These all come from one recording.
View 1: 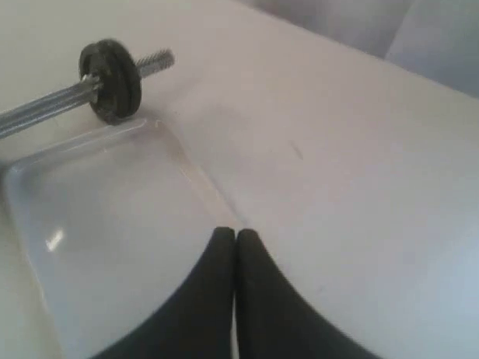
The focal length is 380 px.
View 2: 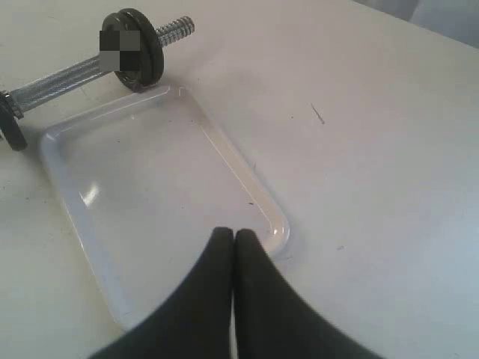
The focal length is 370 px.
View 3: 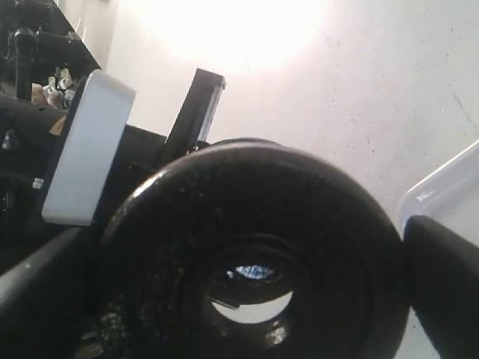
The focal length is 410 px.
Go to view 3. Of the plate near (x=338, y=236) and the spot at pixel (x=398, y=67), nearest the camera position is the plate near (x=338, y=236).
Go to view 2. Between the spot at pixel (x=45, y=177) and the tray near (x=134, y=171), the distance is 0.10 meters.
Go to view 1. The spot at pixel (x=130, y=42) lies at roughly 0.61 meters from the camera.
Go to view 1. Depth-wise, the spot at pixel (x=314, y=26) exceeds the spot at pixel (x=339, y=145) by 0.20 meters.
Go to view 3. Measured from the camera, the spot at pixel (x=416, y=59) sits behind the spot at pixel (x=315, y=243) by 0.22 meters.
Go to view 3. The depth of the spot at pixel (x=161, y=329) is 0.10 meters.
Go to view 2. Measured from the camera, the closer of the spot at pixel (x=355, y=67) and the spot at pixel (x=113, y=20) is the spot at pixel (x=113, y=20).
